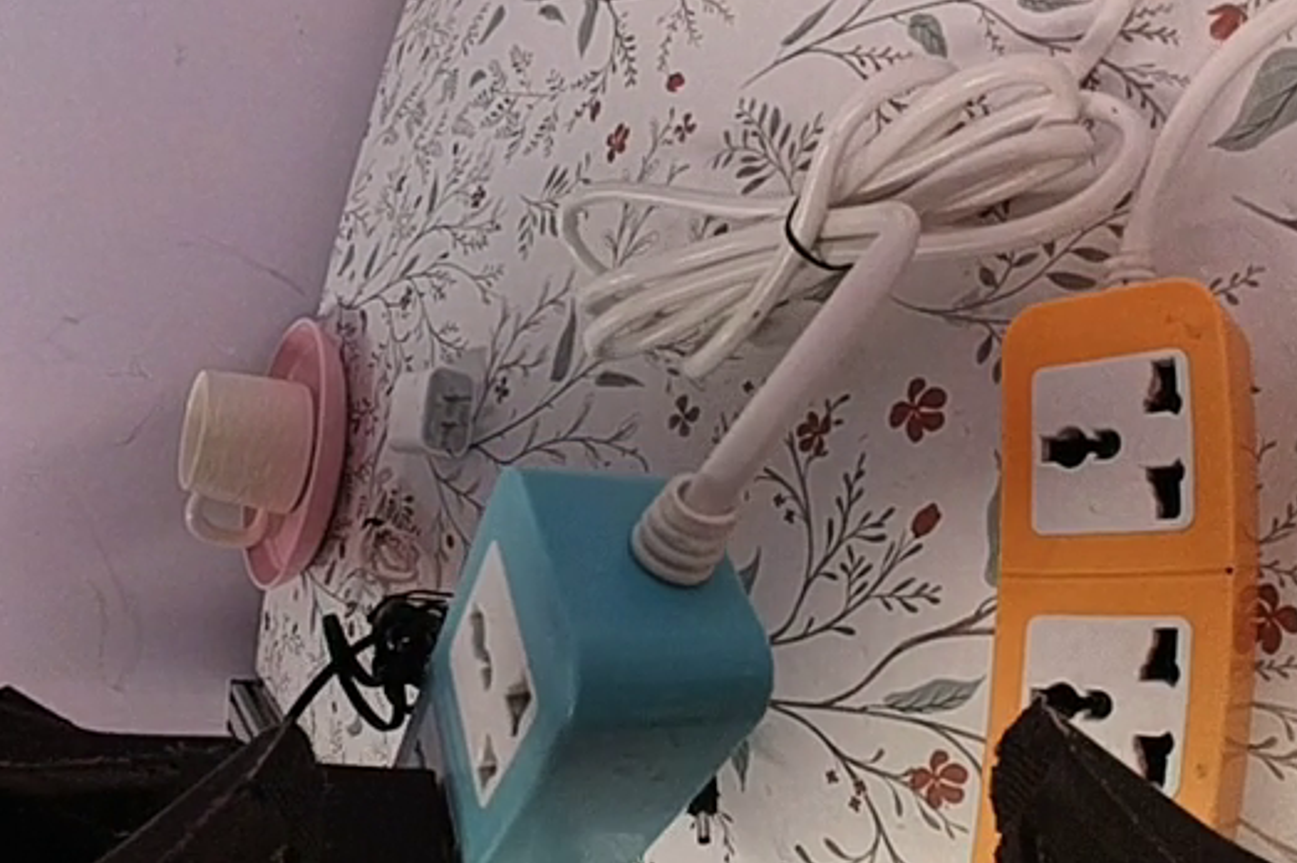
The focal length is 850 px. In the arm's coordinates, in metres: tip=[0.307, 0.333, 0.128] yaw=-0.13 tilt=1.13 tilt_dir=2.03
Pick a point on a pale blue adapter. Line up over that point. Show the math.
Pale blue adapter: pixel (591, 693)
Going straight down, the gripper lands at: (1064, 699)
Error right in the image ~ -0.006 m
Error up in the image ~ 0.010 m
Image right, in the arm's axes = (cos(yaw), sin(yaw)) = (cos(-0.13), sin(-0.13)) = (0.992, -0.130)
Image up, in the arm's axes = (-sin(yaw), cos(yaw)) = (0.130, 0.992)
Move = error right * image right + error up * image up = -0.006 * (0.992, -0.130) + 0.010 * (0.130, 0.992) = (-0.005, 0.011) m
New position = tip + move = (0.307, 0.333) + (-0.005, 0.011) = (0.302, 0.344) m
Length of the move = sqrt((-0.005)**2 + 0.011**2) = 0.012 m
Lined up to begin with (within 0.02 m)? 0.012 < 0.02, so yes
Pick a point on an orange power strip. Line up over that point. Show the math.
Orange power strip: pixel (1127, 588)
Going straight down, the gripper lands at: (1064, 699)
Error right in the image ~ 0.029 m
Error up in the image ~ 0.021 m
Image right, in the arm's axes = (cos(yaw), sin(yaw)) = (cos(-0.13), sin(-0.13)) = (0.992, -0.130)
Image up, in the arm's axes = (-sin(yaw), cos(yaw)) = (0.130, 0.992)
Move = error right * image right + error up * image up = 0.029 * (0.992, -0.130) + 0.021 * (0.130, 0.992) = (0.031, 0.017) m
New position = tip + move = (0.307, 0.333) + (0.031, 0.017) = (0.338, 0.350) m
Length of the move = sqrt(0.031**2 + 0.017**2) = 0.035 m
Lined up to begin with (within 0.02 m)? 0.035 >= 0.02, so no
